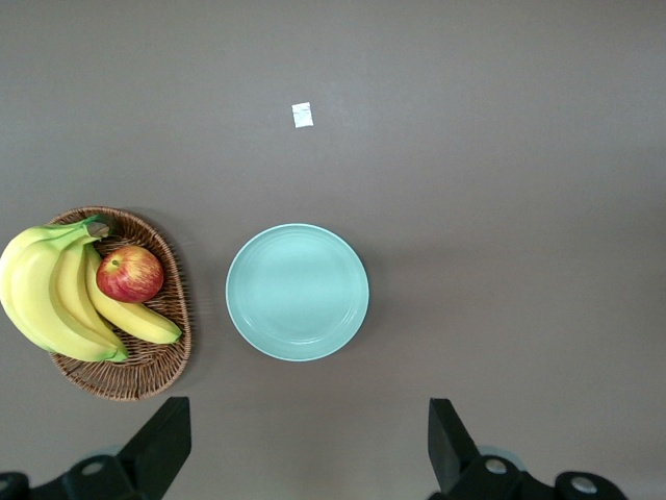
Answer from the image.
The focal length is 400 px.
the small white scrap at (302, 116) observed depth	53.4 cm
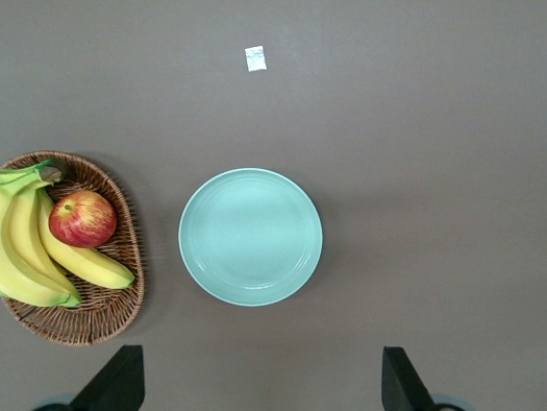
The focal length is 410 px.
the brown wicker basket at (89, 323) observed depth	59.9 cm
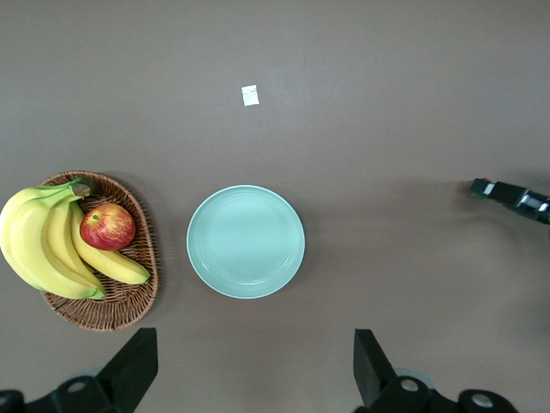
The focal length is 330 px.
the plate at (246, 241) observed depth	58.0 cm
